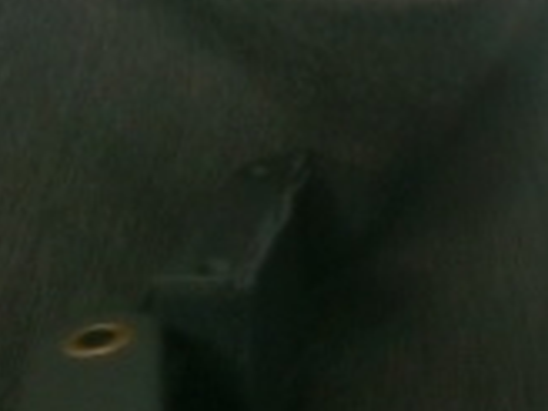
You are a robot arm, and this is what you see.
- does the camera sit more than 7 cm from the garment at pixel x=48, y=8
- Yes.
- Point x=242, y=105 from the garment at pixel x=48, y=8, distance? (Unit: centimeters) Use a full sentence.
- Going straight from point x=242, y=105 to the garment at pixel x=48, y=8 covers 3.8 cm.
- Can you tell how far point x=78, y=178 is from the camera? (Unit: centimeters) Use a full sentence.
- Seen from the camera, point x=78, y=178 lies at a depth of 12.0 cm.
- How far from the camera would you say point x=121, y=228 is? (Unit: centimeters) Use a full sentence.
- Measured from the camera, point x=121, y=228 is 11.8 cm away.
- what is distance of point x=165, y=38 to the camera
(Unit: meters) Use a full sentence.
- Measured from the camera, point x=165, y=38 is 0.122 m away.
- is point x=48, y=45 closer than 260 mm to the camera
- Yes.
